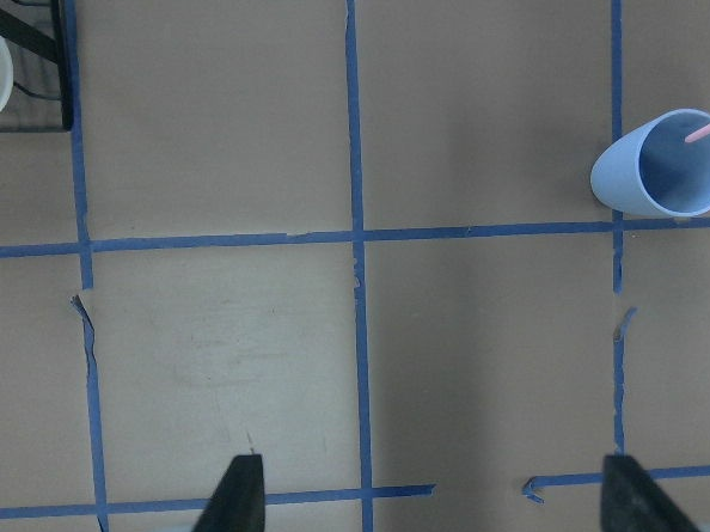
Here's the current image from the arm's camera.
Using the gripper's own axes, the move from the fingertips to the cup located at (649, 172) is 22.5 centimeters to the right, 10.6 centimeters up and 36.0 centimeters forward.
